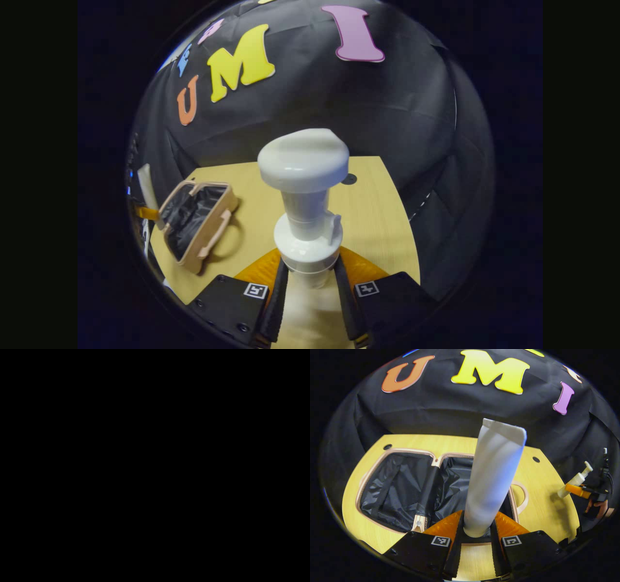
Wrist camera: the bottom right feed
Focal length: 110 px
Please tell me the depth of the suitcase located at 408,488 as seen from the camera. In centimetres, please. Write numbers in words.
Twenty-four centimetres
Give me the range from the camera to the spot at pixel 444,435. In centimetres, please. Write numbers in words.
Fifty-three centimetres
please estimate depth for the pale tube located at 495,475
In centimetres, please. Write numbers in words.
Six centimetres
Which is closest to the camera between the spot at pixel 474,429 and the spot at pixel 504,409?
The spot at pixel 504,409
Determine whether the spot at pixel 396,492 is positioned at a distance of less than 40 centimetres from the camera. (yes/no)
Yes
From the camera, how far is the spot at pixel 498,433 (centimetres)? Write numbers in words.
Six centimetres
